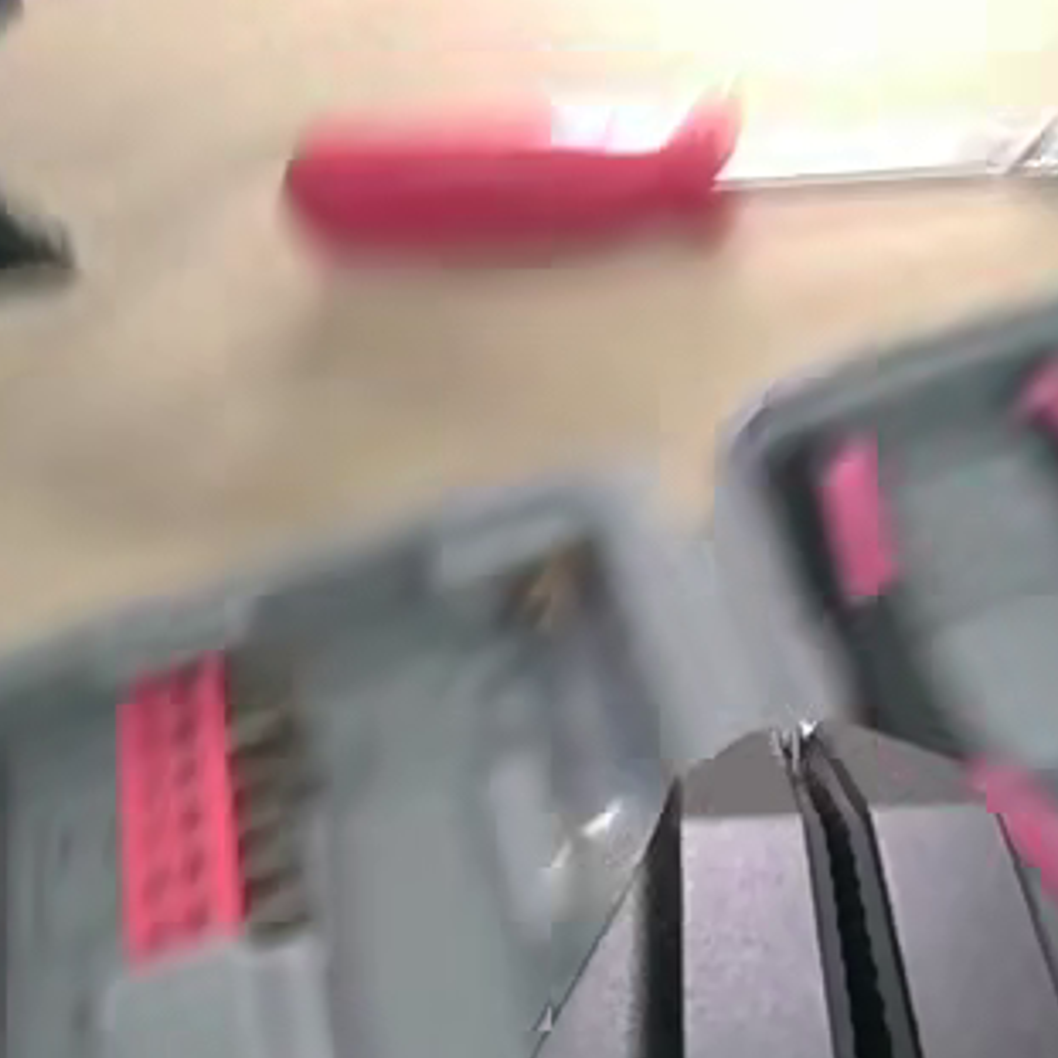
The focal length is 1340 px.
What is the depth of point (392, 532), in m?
0.203
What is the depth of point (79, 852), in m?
0.202
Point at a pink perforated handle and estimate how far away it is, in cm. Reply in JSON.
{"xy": [549, 175], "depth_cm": 25.2}
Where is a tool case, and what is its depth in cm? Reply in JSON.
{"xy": [256, 988], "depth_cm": 17.0}
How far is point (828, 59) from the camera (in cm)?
28.1
